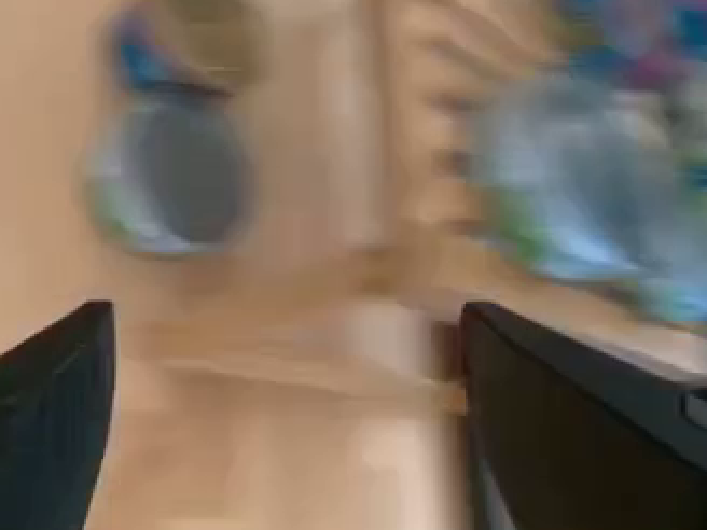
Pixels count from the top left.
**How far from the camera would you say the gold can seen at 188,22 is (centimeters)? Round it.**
~36 centimeters

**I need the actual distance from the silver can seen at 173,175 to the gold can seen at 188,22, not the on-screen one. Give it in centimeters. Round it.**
~9 centimeters

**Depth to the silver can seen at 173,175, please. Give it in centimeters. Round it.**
~34 centimeters

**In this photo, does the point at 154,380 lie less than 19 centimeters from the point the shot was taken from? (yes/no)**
No

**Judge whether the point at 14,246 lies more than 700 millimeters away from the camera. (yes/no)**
No

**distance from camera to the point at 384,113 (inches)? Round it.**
~10 inches

